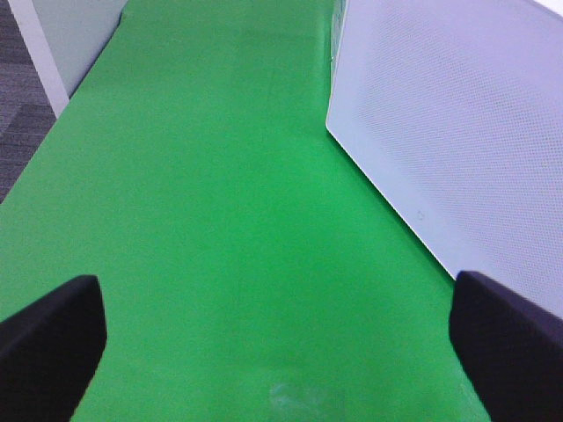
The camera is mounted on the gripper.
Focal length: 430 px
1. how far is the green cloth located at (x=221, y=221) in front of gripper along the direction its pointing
around 32.2cm
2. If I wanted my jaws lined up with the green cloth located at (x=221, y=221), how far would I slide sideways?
left 5.8cm
